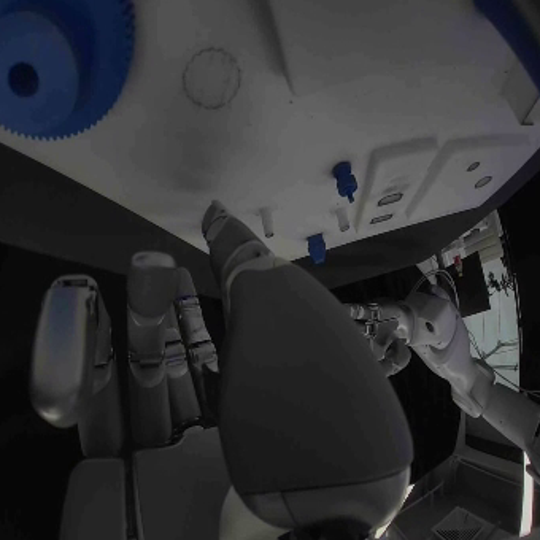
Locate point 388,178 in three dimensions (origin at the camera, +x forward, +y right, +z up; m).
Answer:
(0.146, 0.090, 0.056)

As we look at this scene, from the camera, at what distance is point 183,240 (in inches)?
7.09

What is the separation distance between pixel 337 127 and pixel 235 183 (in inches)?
2.65

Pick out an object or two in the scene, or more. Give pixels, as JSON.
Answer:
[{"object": "blue gear", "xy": [43, 34]}]

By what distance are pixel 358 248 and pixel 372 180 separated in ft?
0.655

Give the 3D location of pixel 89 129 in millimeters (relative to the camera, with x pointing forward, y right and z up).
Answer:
(64, -75, 52)

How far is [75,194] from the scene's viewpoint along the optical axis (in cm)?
8.8

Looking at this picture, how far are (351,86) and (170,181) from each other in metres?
0.104

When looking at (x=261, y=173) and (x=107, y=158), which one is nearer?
(x=107, y=158)

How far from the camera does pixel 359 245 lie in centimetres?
32.2

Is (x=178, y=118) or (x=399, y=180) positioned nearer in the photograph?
(x=178, y=118)

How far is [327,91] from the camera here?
87mm

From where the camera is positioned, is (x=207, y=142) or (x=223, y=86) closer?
(x=223, y=86)

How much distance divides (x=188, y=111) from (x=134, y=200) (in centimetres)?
6.4

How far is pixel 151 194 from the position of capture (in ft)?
0.380

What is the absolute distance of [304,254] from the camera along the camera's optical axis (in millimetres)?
302

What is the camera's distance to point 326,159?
0.132 metres

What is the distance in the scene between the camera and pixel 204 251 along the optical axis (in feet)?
0.711
